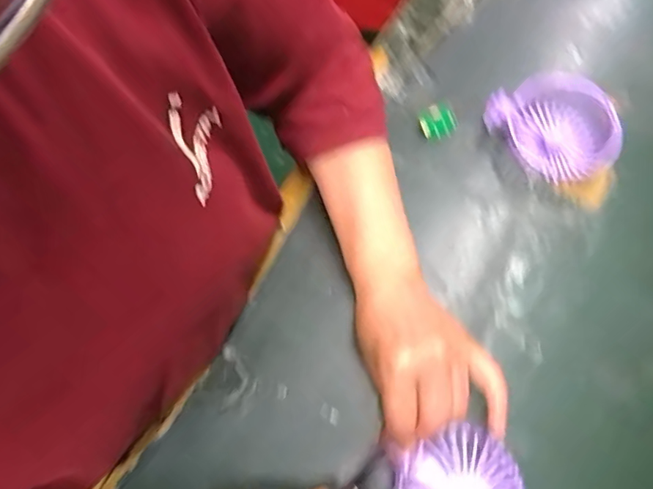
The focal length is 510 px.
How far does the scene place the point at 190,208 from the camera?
0.958 ft

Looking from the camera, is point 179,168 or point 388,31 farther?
point 388,31

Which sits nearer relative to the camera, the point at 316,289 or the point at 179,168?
the point at 179,168

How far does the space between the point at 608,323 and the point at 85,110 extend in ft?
1.28

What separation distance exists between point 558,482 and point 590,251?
0.19 metres

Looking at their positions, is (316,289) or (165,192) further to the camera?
(316,289)

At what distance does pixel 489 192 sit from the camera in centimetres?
45.1

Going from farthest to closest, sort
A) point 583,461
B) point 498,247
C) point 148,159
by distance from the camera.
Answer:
1. point 498,247
2. point 583,461
3. point 148,159

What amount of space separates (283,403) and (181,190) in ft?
0.66

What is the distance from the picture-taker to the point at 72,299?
244 millimetres

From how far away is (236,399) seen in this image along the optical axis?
1.337 ft

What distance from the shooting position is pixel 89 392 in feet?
0.90

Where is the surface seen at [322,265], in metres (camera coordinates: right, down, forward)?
(-0.003, 0.018, 0.448)

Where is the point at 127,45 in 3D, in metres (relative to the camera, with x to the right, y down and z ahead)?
(-0.092, -0.092, 0.243)

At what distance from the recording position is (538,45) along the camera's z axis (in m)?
0.52

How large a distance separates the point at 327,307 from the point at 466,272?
4.76 inches

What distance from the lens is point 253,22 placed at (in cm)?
32.5

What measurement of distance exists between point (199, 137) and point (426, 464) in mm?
263

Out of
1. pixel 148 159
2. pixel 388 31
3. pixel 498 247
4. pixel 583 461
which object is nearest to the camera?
pixel 148 159

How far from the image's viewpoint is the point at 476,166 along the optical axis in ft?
1.51

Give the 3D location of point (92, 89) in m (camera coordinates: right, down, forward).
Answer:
(-0.098, -0.065, 0.223)

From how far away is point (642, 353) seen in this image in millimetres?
388

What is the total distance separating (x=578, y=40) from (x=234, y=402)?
46.3 cm
